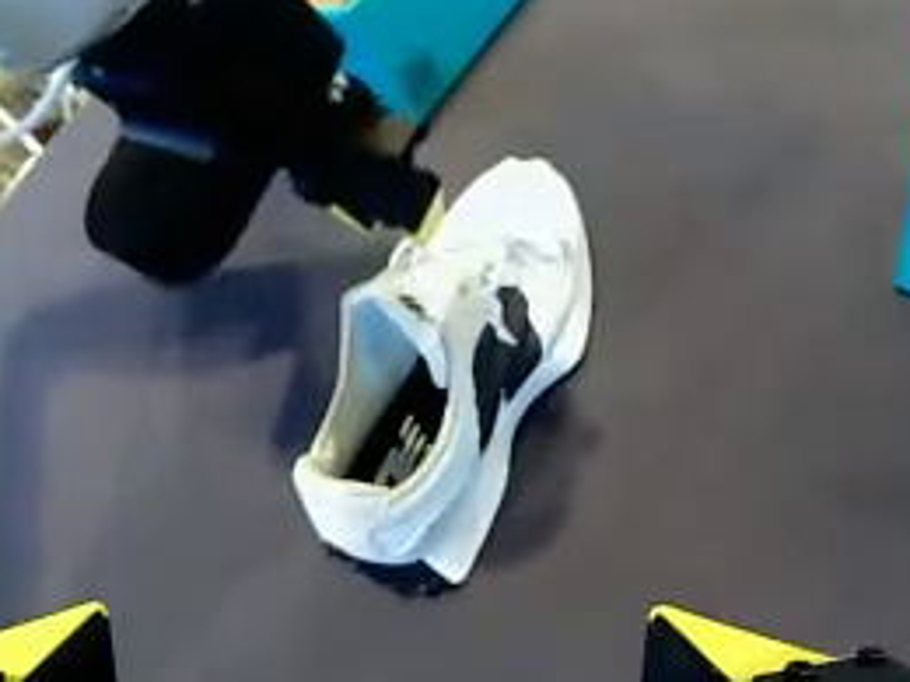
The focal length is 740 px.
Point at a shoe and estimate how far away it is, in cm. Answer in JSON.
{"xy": [467, 323], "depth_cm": 39.4}
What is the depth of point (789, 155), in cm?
45.9
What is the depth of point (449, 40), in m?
0.607
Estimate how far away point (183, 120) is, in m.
0.234
